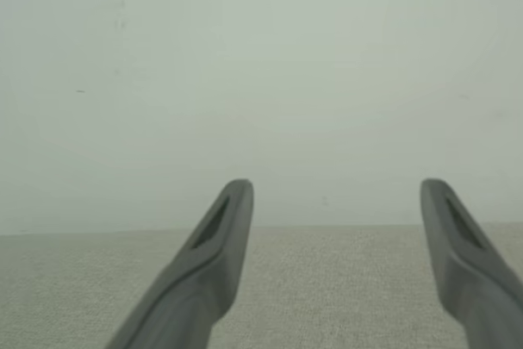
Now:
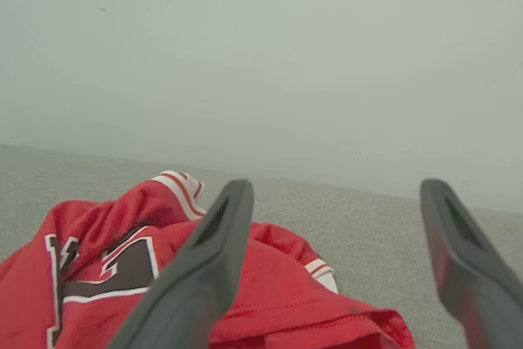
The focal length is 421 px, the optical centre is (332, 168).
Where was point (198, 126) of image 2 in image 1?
[188, 186]
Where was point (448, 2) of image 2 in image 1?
[401, 33]
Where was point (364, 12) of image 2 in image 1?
[325, 55]
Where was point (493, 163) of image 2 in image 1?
[474, 175]
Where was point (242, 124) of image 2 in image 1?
[229, 178]
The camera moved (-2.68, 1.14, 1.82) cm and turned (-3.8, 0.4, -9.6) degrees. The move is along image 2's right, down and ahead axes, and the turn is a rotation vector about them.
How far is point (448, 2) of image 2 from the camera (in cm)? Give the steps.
Same point in image 1: (401, 33)
Lens distortion: small
Corrected for the turn = (401, 33) rotated by (3.8, -0.4, 9.6) degrees = (424, 15)
Parallax in x = 424 - 448 = -24 px
Pixels from centre = 424 - 332 = 92 px
Depth = (focal length · move right - pixels from centre · move ahead) / parallax = (421 · (-2.68) - 92 · 1.82) / (-24) = (-1128.28 - 167.44) / (-24) = -1295.72 / (-24) = 54.0 cm
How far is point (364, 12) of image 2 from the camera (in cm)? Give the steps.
Same point in image 1: (325, 55)
Lens distortion: small
Corrected for the turn = (325, 55) rotated by (3.8, -0.4, 9.6) degrees = (344, 25)
Parallax in x = 344 - 364 = -20 px
Pixels from centre = 344 - 332 = 12 px
Depth = (focal length · move right - pixels from centre · move ahead) / parallax = (421 · (-2.68) - 12 · 1.82) / (-20) = (-1128.28 - 21.84) / (-20) = -1150.12 / (-20) = 57.5 cm
